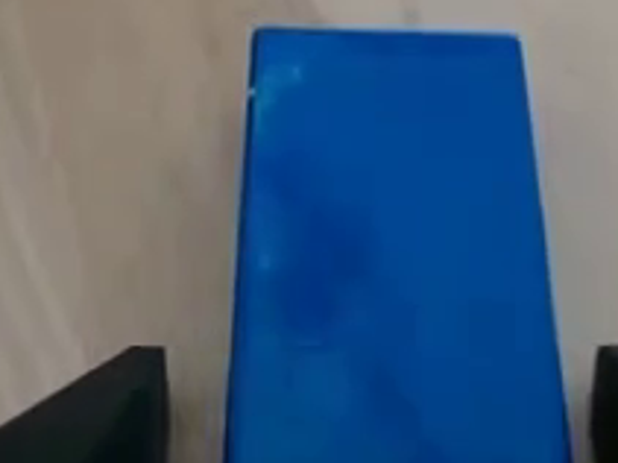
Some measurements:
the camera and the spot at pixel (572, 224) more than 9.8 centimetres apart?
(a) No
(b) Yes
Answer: b
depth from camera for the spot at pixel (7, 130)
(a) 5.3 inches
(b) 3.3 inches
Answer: a
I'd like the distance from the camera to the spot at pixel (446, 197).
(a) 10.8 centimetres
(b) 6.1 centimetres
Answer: a
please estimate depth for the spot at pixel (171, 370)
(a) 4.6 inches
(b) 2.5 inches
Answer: a
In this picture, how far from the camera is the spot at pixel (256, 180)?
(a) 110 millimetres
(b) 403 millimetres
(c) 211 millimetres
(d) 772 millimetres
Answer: a
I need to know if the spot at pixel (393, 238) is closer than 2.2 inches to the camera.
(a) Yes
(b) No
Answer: b
